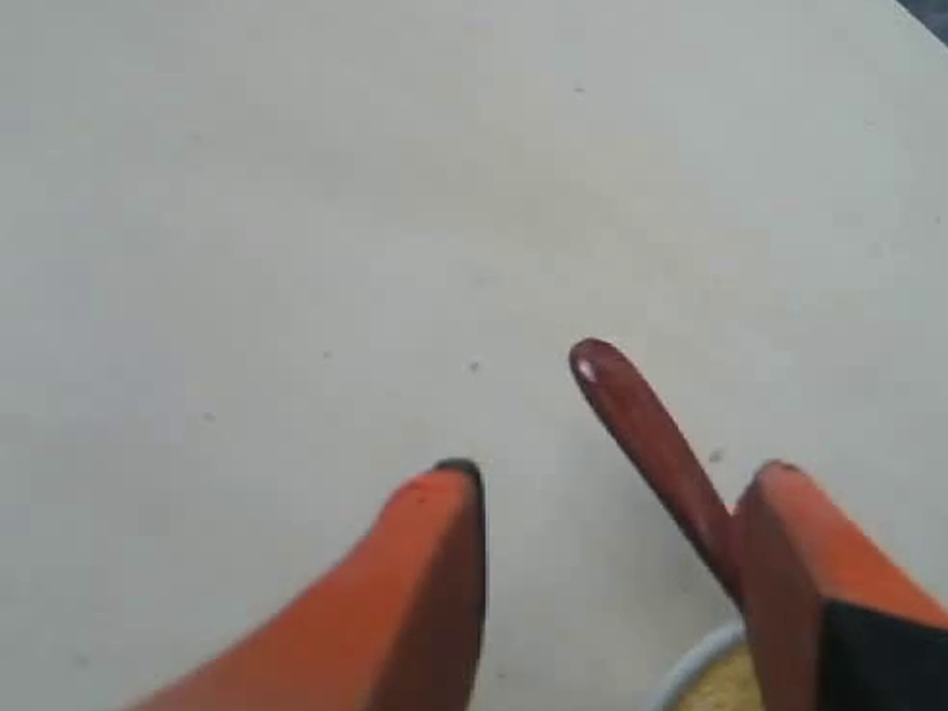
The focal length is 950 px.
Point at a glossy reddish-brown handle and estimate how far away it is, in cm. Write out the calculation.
Pixel: (619, 392)
Opposite edges: (580, 341), (733, 551)
Apparent size = √((733 − 580)² + (551 − 341)²) = 260 px
True size ≈ 6.1 cm
Depth = focal length × true size ÷ apparent size = 950 × 6.1 ÷ 260 = 22.3 cm
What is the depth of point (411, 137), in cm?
28.4
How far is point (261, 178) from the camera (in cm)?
26.0
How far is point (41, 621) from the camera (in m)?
0.21
